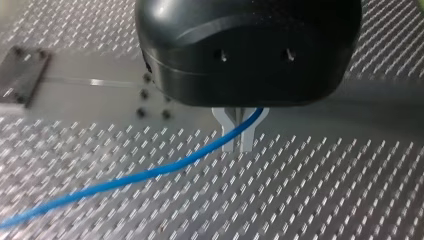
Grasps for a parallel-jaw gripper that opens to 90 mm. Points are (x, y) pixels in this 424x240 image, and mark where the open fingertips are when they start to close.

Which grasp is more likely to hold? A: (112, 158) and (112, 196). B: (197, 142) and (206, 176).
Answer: B

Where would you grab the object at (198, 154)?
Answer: [[158, 159], [166, 185]]

